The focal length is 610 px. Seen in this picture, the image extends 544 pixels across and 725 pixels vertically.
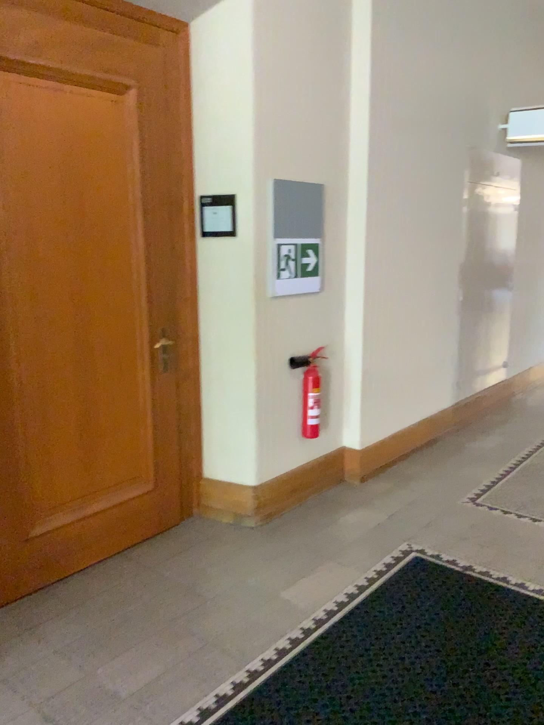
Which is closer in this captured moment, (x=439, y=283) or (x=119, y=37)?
(x=119, y=37)

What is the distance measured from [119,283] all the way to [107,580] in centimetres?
136

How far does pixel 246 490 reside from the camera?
3.26 m

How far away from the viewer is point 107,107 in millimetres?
2699

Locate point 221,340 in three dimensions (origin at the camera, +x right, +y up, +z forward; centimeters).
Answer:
(-26, 8, 314)

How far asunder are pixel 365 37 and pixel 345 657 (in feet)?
10.3

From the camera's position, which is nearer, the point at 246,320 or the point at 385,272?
the point at 246,320

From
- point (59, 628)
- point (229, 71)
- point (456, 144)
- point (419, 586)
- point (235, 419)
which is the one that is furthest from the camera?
point (456, 144)

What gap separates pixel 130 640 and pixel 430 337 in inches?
122

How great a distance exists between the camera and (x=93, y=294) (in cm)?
273

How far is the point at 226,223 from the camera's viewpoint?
9.88 ft

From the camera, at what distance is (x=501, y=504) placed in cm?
348

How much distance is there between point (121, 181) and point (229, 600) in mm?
1924

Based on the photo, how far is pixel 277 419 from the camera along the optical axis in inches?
133

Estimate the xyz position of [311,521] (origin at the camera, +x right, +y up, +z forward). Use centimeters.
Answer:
(22, -91, 331)

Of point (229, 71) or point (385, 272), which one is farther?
point (385, 272)

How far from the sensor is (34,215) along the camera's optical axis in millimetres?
2457

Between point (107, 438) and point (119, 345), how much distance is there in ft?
1.47

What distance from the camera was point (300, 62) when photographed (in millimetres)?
3209

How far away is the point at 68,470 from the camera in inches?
107

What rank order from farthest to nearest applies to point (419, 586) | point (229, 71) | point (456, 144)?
point (456, 144)
point (229, 71)
point (419, 586)

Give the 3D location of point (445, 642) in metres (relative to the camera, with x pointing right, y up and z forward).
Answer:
(0.66, -1.09, 2.29)

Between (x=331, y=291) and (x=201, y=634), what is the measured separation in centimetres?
201
